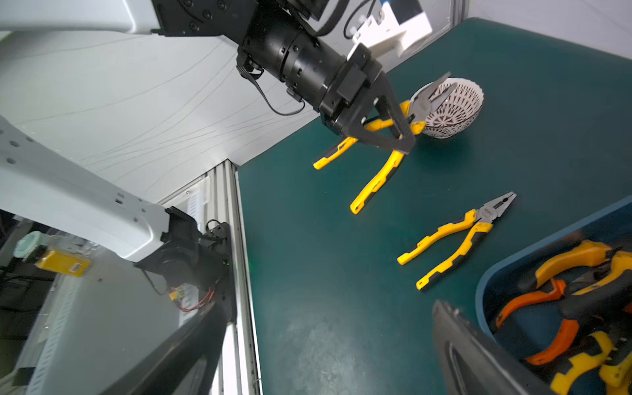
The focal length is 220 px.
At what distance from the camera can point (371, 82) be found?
21.1 centimetres

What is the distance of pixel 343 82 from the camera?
0.668ft

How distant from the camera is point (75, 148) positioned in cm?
50.1

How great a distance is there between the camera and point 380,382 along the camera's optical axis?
0.262 metres

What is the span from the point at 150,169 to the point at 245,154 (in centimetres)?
24.1

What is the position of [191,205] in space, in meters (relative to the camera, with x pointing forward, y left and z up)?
(0.585, 0.347, -0.033)

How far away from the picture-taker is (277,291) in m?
0.370

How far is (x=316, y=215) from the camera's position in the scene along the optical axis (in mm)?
428

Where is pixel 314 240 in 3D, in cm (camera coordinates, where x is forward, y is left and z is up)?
(39.8, 1.4, -8.0)

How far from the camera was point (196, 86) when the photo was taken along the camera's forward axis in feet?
1.620

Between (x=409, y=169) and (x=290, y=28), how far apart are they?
297 millimetres

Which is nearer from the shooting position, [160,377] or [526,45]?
[160,377]

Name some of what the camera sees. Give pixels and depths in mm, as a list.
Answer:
- white bowl (455, 109): 390 mm

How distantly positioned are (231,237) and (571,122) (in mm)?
627

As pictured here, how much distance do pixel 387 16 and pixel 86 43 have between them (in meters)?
0.537

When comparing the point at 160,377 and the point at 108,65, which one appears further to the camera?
the point at 108,65

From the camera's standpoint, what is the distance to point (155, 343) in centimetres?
40.2
